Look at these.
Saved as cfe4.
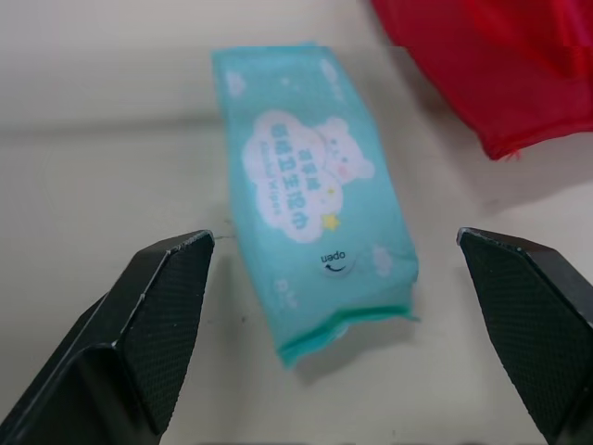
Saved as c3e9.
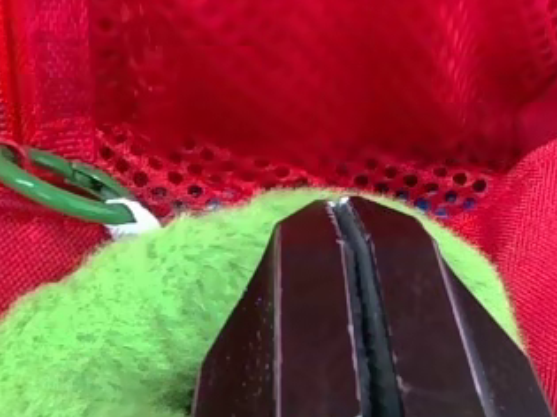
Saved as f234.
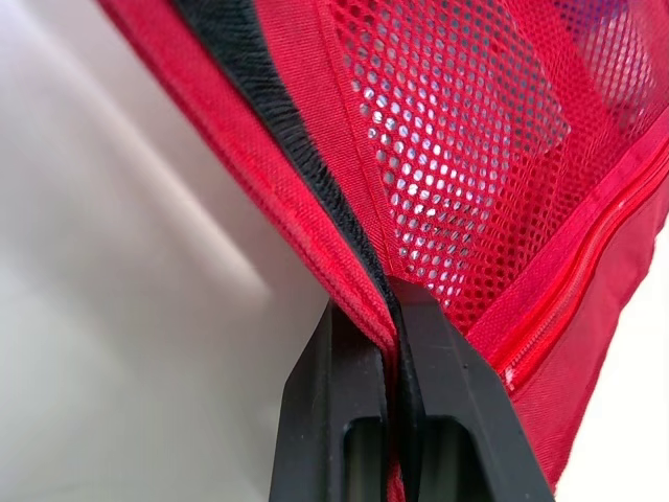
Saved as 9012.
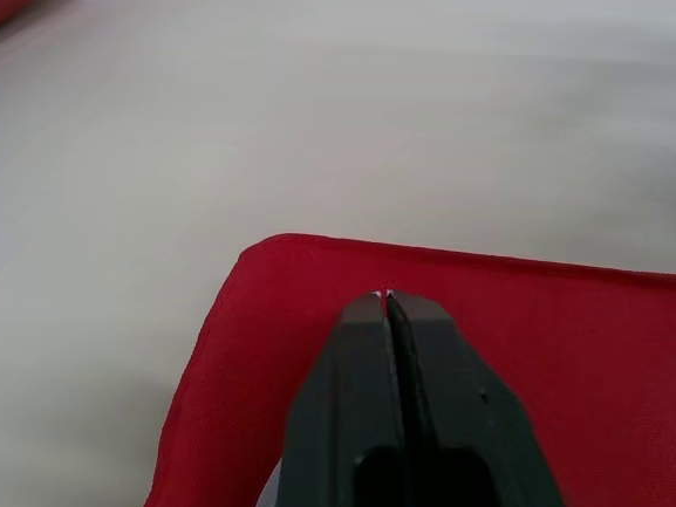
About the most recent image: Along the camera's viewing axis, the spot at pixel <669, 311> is 10.1 centimeters out.
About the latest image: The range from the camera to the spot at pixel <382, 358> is 6.7 centimeters.
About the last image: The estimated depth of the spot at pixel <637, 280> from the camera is 10.8 centimeters.
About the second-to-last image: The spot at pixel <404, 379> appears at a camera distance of 6.4 centimeters.
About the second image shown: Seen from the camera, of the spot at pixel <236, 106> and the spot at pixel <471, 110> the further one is the spot at pixel <471, 110>.
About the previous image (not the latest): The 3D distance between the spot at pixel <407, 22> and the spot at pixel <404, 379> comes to 8.5 centimeters.
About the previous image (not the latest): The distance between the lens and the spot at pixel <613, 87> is 15.7 centimeters.
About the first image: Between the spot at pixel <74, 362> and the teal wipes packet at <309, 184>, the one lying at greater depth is the teal wipes packet at <309, 184>.
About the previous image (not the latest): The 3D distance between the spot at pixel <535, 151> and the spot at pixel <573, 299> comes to 4.7 centimeters.
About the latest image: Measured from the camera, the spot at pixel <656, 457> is 8.2 centimeters away.
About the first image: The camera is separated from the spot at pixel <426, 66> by 13.0 centimeters.
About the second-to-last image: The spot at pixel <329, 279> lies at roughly 6.3 centimeters from the camera.
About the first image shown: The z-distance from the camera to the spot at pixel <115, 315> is 6.0 centimeters.
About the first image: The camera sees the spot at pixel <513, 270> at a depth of 7.5 centimeters.
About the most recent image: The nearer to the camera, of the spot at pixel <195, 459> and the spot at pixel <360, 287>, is the spot at pixel <195, 459>.
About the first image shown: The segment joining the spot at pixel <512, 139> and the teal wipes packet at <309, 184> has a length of 6.4 centimeters.
